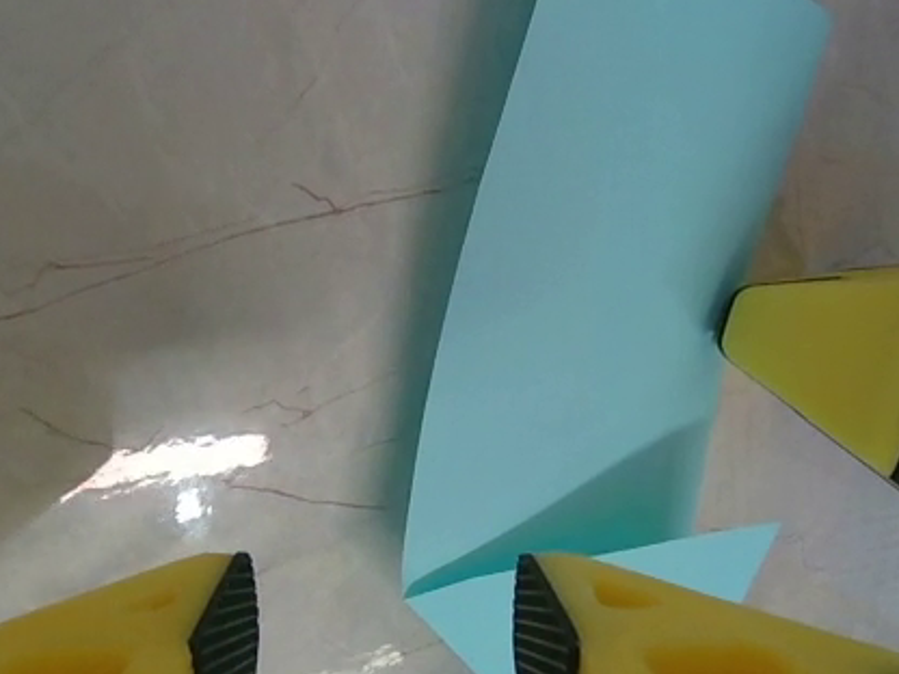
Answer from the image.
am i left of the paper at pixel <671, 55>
yes
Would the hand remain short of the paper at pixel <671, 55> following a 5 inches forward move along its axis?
no
